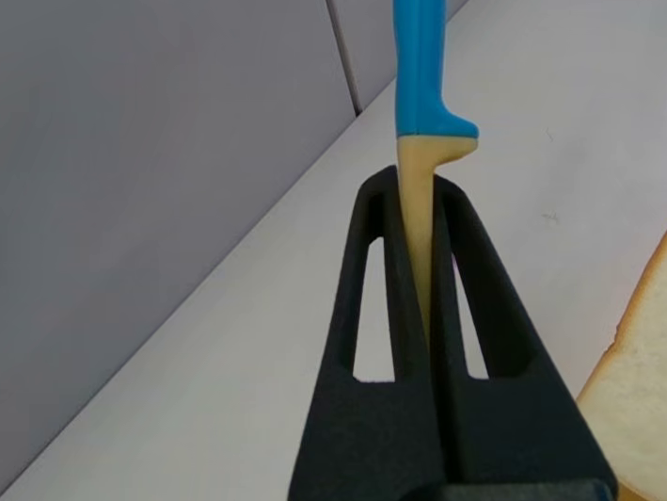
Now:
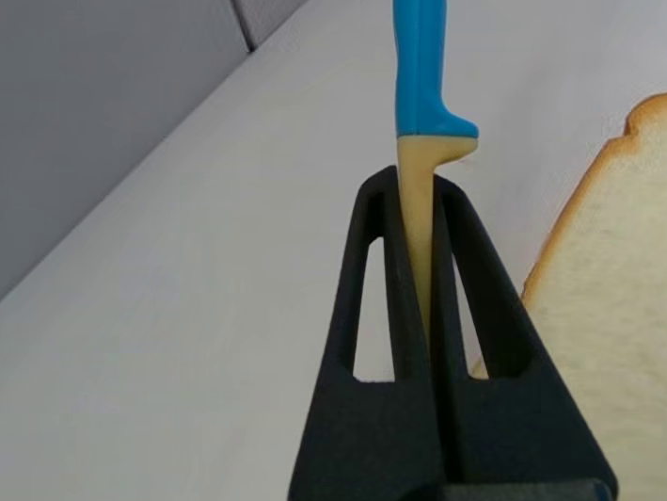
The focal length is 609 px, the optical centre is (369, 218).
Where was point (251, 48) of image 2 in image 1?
[357, 111]
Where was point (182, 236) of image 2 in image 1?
[307, 277]
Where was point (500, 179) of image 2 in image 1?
[584, 232]
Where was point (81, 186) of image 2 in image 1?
[220, 233]
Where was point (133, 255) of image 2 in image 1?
[265, 293]
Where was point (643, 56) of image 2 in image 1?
out of view
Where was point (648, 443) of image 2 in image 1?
out of view
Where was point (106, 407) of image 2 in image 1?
[253, 422]
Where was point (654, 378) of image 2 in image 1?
out of view
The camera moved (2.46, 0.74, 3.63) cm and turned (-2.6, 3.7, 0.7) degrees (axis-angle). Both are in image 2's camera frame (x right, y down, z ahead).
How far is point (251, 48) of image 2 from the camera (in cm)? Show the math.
Match in image 1: (357, 111)
Lens distortion: small
With the camera's turn undone = (357, 111) rotated by (2.6, -3.7, -0.7) degrees = (316, 82)
Disparity in x = 316 − 251 = 65 px
Pixels from centre = 316 − 369 = -53 px
Depth = (focal length × move right − pixels from centre × move ahead) ÷ disparity = (609 × 2.46 − (-53) × 3.63) ÷ 65 = (1498.14 − (-192.39)) ÷ 65 = 1690.53 ÷ 65 = 26.0 cm
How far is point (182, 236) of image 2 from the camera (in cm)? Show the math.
Match in image 1: (307, 277)
Lens distortion: small
With the camera's turn undone = (307, 277) rotated by (2.6, -3.7, -0.7) degrees = (268, 251)
Disparity in x = 268 − 182 = 86 px
Pixels from centre = 268 − 369 = -101 px
Depth = (focal length × move right − pixels from centre × move ahead) ÷ disparity = (609 × 2.46 − (-101) × 3.63) ÷ 86 = (1498.14 − (-366.63)) ÷ 86 = 1864.77 ÷ 86 = 21.7 cm
